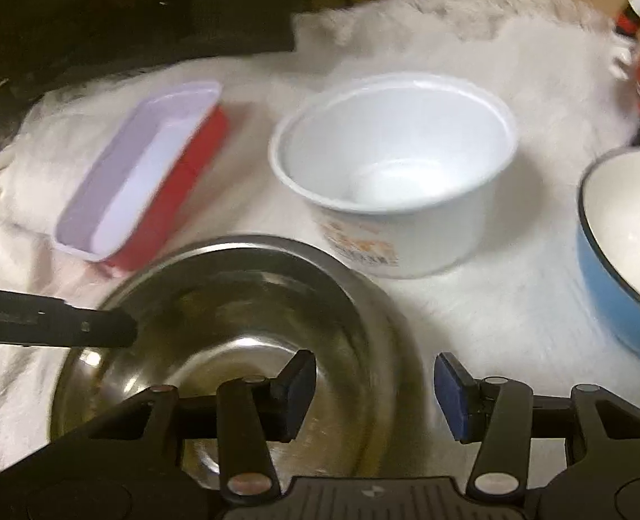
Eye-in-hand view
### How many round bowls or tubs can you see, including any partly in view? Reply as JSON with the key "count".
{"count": 3}

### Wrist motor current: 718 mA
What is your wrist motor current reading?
718 mA

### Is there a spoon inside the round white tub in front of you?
No, there is no spoon in the white tub.

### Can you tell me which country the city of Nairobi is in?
Kenya

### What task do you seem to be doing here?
Picking up or arranging containers

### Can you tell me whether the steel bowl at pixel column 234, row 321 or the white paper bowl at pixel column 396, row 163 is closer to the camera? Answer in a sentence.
Out of the steel bowl at pixel column 234, row 321 and the white paper bowl at pixel column 396, row 163, closest to the camera is the steel bowl.

